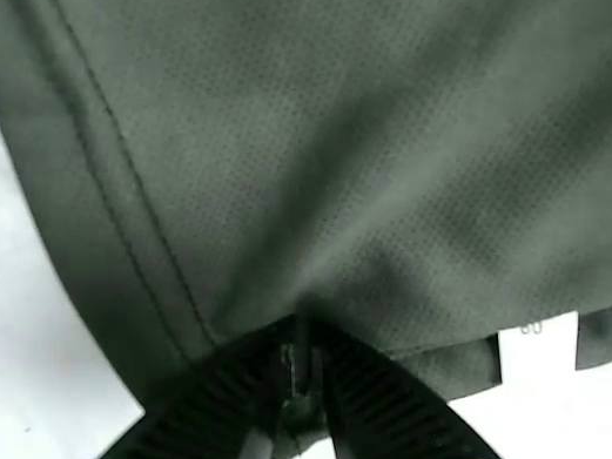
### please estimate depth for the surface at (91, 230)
Approx. 11.7 cm.

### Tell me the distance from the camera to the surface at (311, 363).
Approx. 11.8 cm.

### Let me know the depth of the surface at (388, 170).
Approx. 10.8 cm.

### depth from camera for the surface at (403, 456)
Approx. 8.3 cm.

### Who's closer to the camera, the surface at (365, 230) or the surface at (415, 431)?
The surface at (415, 431).

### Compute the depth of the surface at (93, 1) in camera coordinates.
Approx. 10.5 cm.

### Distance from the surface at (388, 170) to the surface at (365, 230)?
Approx. 1.4 cm.

